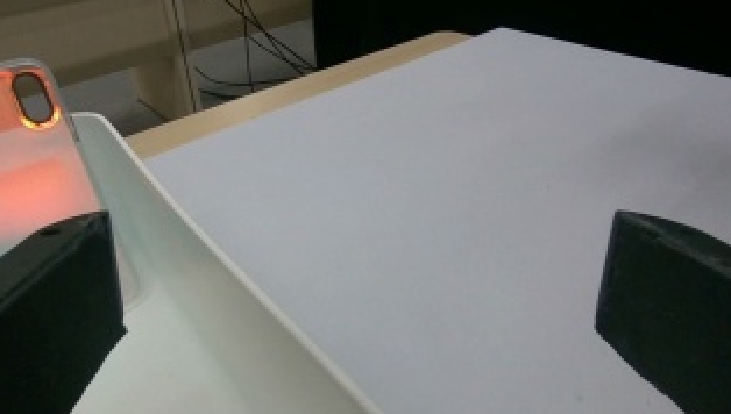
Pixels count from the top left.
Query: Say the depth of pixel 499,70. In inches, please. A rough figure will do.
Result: 19
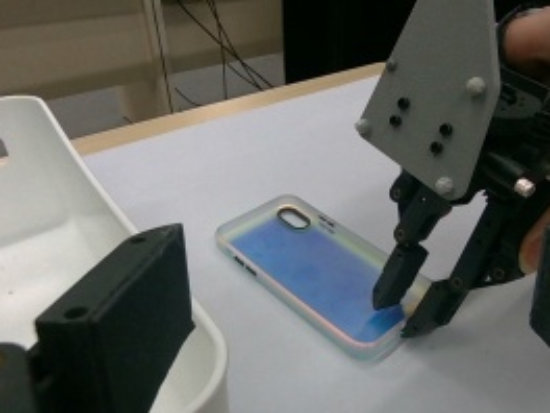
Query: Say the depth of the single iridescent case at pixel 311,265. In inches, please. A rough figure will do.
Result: 12
